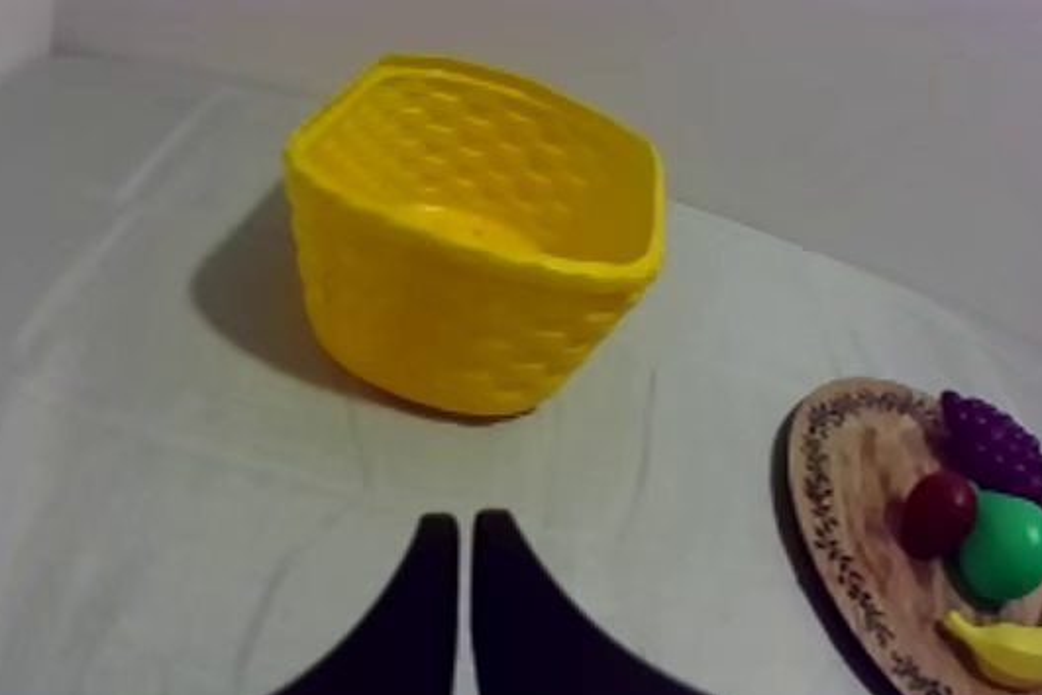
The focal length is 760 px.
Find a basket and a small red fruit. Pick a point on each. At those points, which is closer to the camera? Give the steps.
Basket: at (477, 191), depth ≈ 54.1 cm
Small red fruit: at (940, 511), depth ≈ 39.4 cm
Depths: 39.4 < 54.1
Closer: small red fruit
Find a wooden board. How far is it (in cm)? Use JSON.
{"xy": [866, 425], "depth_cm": 49.1}
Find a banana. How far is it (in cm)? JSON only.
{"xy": [1027, 656], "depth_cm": 32.5}
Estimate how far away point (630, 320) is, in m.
0.523
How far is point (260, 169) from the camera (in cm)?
54.3
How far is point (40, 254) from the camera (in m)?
0.415
